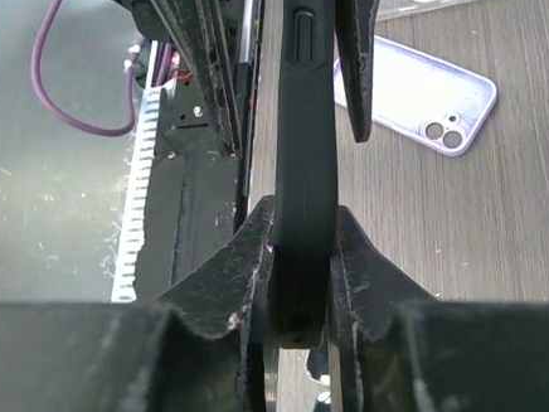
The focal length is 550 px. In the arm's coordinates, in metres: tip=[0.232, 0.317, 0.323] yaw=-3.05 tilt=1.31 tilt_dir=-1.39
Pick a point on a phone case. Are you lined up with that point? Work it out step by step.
Phone case: pixel (433, 98)
Spot straight below the gripper: (436, 329)
Error right in the image ≈ 0.014 m
Error up in the image ≈ 0.196 m
Image right, in the arm's axes = (cos(yaw), sin(yaw)) = (cos(-3.05), sin(-3.05)) = (-0.996, -0.091)
Image up, in the arm's axes = (-sin(yaw), cos(yaw)) = (0.091, -0.996)
Move = error right × image right + error up × image up = 0.014 × (-0.996, -0.091) + 0.196 × (0.091, -0.996) = (0.004, -0.196) m
Goal = tip + move = (0.232, 0.317) + (0.004, -0.196) = (0.236, 0.121) m
Distance to move = √(0.004² + (-0.196)²) = 0.196 m
Lined up (within 0.02 m)? 0.196 ≥ 0.02, so no
